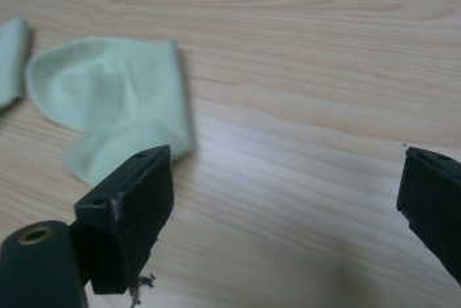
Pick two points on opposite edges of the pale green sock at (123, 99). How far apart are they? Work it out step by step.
True size ≈ 8.6 cm
Endpoints: (57, 122), (181, 80)
Size in the image = √((181 - 57)² + (122 - 80)²) = 131 px
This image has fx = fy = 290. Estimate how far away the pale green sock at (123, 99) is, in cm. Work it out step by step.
Depth = focal length · true size / size in the image = 290 · 8.6 / 131 = 19.0 cm
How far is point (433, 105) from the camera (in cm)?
15.7
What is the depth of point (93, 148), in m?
0.172
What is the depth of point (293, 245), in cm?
12.9
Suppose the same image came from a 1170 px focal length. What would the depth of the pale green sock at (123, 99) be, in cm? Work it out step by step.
Depth = focal length · true size / size in the image = 1170 · 8.6 / 131 = 76.8 cm
